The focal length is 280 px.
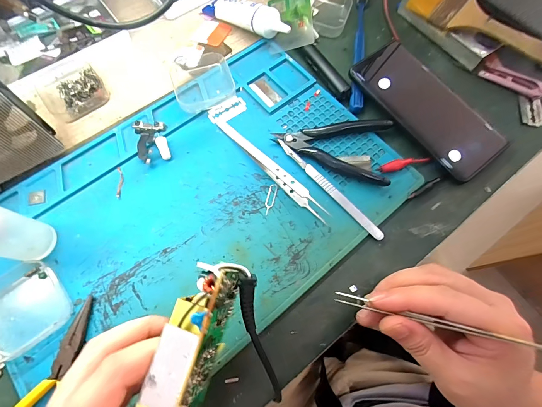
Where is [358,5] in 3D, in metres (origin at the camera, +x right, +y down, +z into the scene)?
(0.112, -0.251, 0.357)

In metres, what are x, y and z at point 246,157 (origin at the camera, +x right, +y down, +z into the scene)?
(-0.025, -0.047, 0.283)

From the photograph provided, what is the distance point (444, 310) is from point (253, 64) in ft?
0.988

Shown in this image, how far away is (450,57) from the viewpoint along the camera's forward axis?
333 mm

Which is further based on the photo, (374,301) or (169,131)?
(169,131)

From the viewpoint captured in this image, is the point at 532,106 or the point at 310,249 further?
the point at 532,106

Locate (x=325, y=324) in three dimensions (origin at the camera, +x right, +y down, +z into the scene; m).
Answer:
(0.046, 0.101, 0.235)

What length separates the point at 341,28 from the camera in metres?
0.340

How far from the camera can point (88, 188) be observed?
0.273 metres

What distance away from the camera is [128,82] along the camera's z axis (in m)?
0.322

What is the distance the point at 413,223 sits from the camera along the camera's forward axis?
264 millimetres

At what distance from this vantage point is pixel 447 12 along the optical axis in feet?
1.044

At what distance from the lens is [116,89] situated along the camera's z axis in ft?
1.042

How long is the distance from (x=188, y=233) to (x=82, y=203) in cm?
10.9

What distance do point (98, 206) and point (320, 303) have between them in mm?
225

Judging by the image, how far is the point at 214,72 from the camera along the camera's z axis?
1.045 feet

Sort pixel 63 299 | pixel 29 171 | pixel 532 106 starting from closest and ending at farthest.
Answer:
pixel 63 299, pixel 29 171, pixel 532 106

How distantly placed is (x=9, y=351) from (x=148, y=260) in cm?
12.1

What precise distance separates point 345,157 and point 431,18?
0.643 feet

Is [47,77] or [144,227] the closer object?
[144,227]

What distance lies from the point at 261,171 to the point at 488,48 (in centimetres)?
29.0

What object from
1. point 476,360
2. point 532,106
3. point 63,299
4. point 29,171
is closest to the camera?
point 476,360

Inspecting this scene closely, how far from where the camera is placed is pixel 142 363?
0.149 meters
